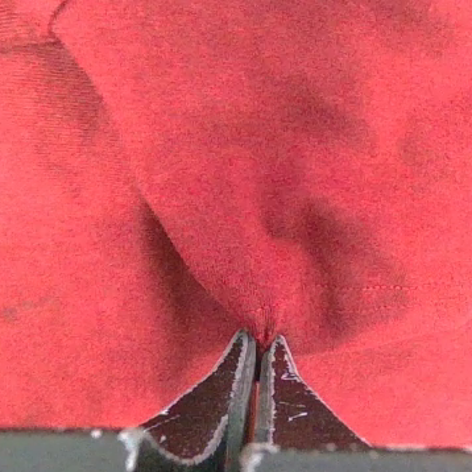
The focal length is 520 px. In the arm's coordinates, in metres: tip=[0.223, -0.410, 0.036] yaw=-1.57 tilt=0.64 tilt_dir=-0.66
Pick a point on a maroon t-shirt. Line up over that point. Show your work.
Maroon t-shirt: at (298, 186)
Going straight down, the gripper lands at: (250, 328)
Offset right in the picture ~ 0.017 m
Offset up in the picture ~ 0.042 m
Picture right, in the arm's axes = (cos(yaw), sin(yaw)) = (cos(-1.57), sin(-1.57)) = (0.001, -1.000)
Picture up, in the arm's axes = (-sin(yaw), cos(yaw)) = (1.000, 0.001)
Move = offset right * picture right + offset up * picture up = 0.017 * (0.001, -1.000) + 0.042 * (1.000, 0.001) = (0.042, -0.017) m
Goal = tip + move = (0.223, -0.410) + (0.042, -0.017) = (0.265, -0.427) m
Length of the move = sqrt(0.042**2 + (-0.017)**2) = 0.045 m
Already lined up (within 0.02 m)? 0.045 >= 0.02, so no
